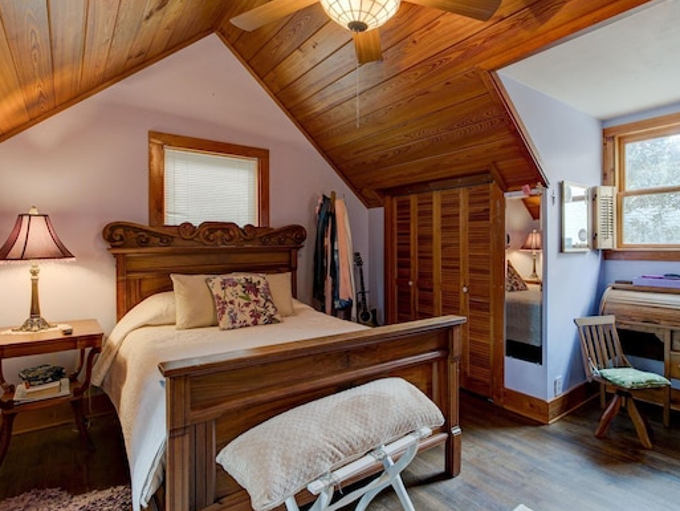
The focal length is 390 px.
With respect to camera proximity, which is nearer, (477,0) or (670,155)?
(477,0)

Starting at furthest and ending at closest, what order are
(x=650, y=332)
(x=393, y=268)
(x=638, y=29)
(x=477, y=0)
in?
1. (x=393, y=268)
2. (x=650, y=332)
3. (x=638, y=29)
4. (x=477, y=0)

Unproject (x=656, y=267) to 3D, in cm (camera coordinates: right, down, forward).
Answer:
(267, 10, 312)

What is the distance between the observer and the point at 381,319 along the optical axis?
14.5 feet

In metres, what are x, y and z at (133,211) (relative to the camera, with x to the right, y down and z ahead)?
(-1.62, -0.35, 3.19)

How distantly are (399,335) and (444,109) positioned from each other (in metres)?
1.67

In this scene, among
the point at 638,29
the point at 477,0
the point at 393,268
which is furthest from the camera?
the point at 393,268

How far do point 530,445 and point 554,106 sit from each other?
8.04 ft

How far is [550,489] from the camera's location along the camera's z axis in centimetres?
207

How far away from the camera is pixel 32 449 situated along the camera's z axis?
8.74 feet

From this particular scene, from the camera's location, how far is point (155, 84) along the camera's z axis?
323 cm

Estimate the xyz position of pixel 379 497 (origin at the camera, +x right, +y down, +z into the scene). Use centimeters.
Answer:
(21, 125, 206)

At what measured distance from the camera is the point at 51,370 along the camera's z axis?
261 cm

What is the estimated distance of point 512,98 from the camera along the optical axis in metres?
2.50

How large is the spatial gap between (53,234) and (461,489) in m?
2.95

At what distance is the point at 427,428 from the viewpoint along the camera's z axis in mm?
1734

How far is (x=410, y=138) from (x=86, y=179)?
2.49 metres

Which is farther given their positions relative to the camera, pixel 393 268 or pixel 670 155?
pixel 393 268

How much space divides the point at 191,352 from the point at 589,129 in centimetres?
352

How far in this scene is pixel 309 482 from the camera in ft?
4.61

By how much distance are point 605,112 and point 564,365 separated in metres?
2.15

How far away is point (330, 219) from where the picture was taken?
3.90 m

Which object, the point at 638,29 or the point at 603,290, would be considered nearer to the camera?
the point at 638,29
